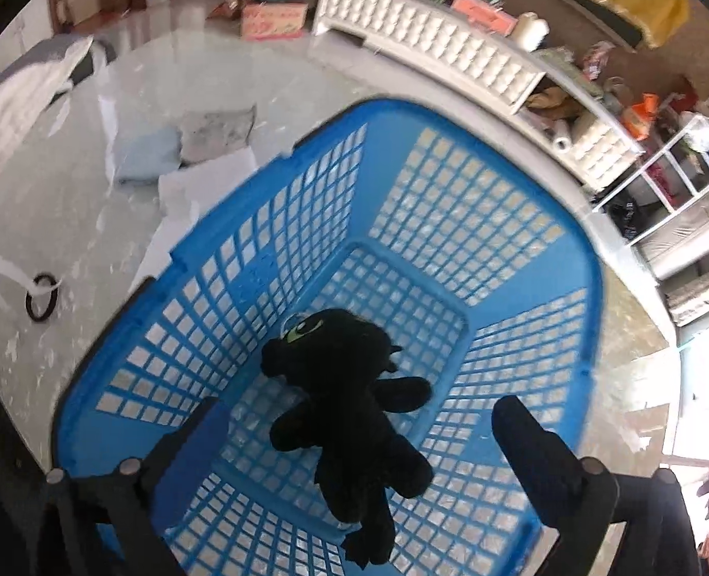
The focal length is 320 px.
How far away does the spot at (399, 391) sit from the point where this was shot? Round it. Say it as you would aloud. Twenty-two centimetres.
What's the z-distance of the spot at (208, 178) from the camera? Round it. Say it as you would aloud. Twenty-three centimetres.
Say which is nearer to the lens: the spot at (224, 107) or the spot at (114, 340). The spot at (114, 340).
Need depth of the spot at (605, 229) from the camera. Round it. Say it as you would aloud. One hundred fourteen centimetres.
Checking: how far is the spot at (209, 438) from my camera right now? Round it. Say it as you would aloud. Eight centimetres.
